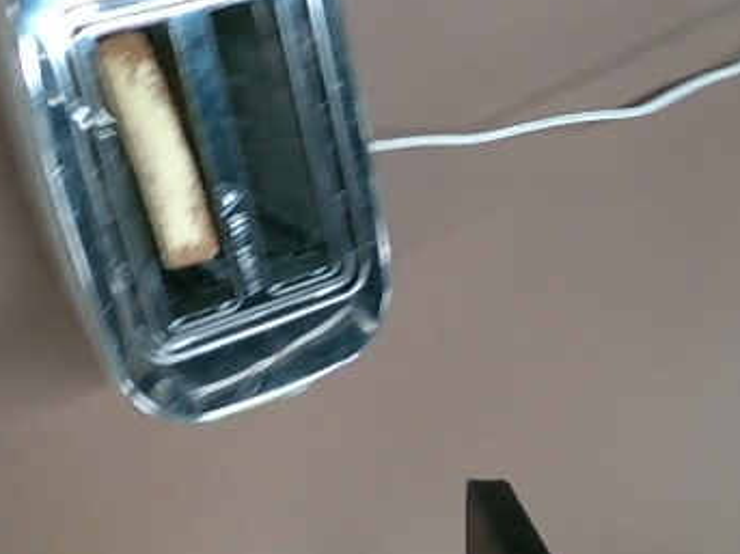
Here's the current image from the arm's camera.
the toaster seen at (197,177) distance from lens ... 38cm
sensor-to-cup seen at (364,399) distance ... not in the image
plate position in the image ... no plate in view
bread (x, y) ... (156,145)
